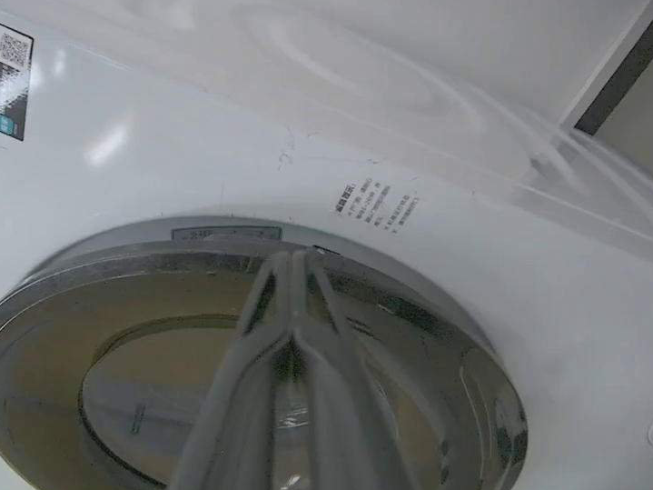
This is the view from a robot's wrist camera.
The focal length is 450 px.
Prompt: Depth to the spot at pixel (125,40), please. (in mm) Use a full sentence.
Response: The scene depth at the spot at pixel (125,40) is 248 mm.

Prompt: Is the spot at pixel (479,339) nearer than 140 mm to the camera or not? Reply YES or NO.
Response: NO.

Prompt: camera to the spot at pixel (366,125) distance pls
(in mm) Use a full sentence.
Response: Seen from the camera, the spot at pixel (366,125) lies at a depth of 285 mm.

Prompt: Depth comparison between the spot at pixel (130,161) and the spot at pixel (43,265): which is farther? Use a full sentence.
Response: Between the spot at pixel (130,161) and the spot at pixel (43,265), the one lying at greater depth is the spot at pixel (43,265).

